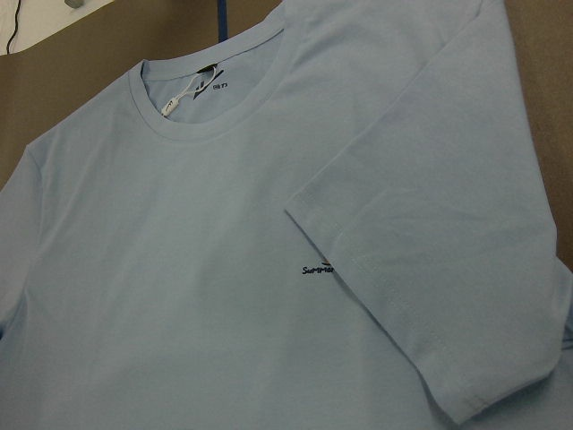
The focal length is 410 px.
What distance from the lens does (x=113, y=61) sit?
0.457 m

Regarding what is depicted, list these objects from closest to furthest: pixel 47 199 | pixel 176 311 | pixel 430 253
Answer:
pixel 430 253 → pixel 176 311 → pixel 47 199

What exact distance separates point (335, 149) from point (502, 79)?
0.120 meters

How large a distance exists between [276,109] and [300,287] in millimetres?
149

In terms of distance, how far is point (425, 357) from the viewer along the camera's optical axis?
241 mm

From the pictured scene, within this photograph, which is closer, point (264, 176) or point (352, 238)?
point (352, 238)

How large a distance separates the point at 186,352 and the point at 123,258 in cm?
10.9

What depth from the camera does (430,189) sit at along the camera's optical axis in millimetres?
270

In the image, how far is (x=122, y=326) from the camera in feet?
1.135

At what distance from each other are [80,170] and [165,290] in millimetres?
179

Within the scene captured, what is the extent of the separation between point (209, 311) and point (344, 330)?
10.6 cm

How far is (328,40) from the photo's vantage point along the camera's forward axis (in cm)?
34.3

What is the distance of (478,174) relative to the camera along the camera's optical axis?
26.1cm

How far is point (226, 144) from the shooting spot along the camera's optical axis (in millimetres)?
356

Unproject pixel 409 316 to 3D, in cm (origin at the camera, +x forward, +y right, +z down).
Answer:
(25.2, 7.4, 6.3)

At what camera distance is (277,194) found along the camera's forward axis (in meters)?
0.321

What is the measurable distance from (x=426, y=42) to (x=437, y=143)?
0.276ft

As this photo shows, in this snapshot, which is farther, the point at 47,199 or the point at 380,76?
the point at 47,199

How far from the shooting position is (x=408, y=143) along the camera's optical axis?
0.939 ft

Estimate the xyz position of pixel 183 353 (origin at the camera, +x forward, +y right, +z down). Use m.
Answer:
(0.314, -0.079, 0.106)

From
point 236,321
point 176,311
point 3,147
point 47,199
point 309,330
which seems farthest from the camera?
point 3,147

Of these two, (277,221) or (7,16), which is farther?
(7,16)

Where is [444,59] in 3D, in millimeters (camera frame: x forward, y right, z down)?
(294, 111, -110)
